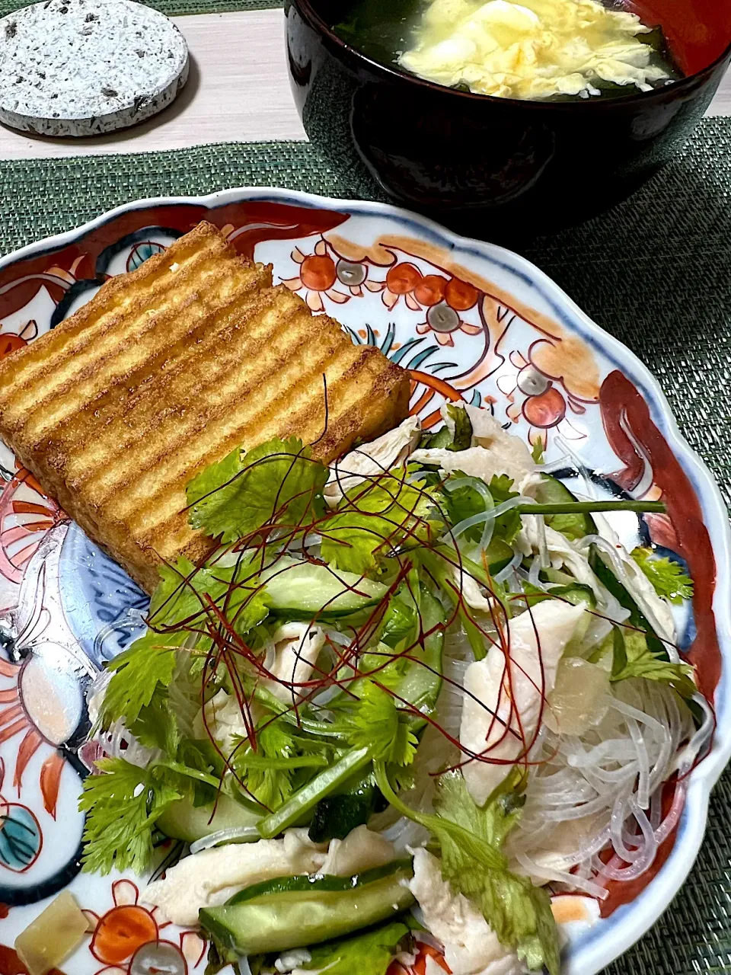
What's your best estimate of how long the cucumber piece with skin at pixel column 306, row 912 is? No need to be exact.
0.05 m
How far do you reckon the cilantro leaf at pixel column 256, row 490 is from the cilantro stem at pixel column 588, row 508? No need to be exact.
0.09 m
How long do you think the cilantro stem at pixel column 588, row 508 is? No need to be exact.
0.04 m
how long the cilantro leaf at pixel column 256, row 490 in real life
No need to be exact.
0.04 m
